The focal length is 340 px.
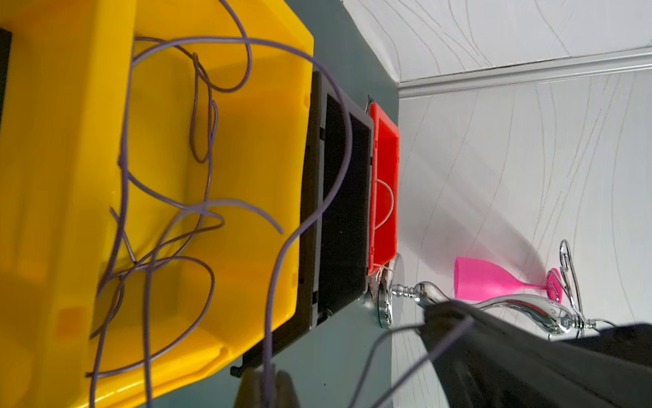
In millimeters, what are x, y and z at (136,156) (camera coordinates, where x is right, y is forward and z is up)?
(-100, 163, 24)

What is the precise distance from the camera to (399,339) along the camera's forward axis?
0.867m

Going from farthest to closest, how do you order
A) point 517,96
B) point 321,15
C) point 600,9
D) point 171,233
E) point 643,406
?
point 517,96 → point 600,9 → point 321,15 → point 171,233 → point 643,406

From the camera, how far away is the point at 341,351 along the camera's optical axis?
487 millimetres

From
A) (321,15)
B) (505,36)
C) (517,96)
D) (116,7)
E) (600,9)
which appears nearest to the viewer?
(116,7)

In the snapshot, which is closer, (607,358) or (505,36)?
(607,358)

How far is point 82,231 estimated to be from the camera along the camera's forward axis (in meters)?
0.071

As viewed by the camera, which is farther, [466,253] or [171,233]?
[466,253]

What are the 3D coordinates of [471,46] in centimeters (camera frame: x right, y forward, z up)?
(25.8, 67.4, 27.2)

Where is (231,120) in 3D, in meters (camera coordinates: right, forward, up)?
(-0.055, 0.188, 0.045)

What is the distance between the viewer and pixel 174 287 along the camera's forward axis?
19.0 centimetres

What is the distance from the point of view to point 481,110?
31.96 inches

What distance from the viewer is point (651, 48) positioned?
0.698 m

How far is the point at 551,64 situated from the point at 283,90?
0.760 meters

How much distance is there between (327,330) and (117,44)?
0.405 m

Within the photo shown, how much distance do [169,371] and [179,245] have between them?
2.78 inches

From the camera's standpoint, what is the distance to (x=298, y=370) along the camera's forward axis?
35.9cm

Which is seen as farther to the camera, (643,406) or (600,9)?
(600,9)

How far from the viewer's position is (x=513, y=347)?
12.9 cm

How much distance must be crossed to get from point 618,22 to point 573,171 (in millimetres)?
254

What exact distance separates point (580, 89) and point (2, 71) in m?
0.902

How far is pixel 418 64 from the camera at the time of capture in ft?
2.469

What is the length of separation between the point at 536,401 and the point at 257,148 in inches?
5.79
